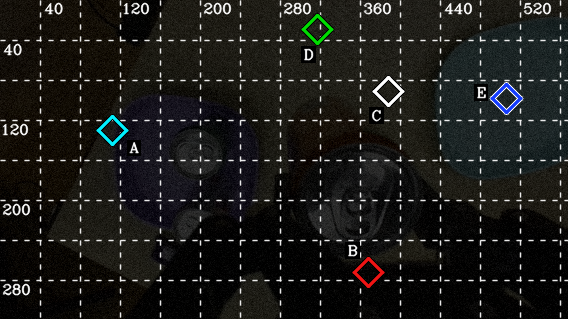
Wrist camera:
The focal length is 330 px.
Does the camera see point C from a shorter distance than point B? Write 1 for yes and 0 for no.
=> 0
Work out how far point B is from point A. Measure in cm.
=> About 42.6cm apart.
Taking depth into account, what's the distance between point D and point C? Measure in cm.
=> Roughly 11.8cm.
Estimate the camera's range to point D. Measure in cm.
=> I'd say 38.9cm.
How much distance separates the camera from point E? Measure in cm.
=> Depth: 41.2cm.
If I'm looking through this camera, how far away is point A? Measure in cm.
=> 42.9cm from the camera.
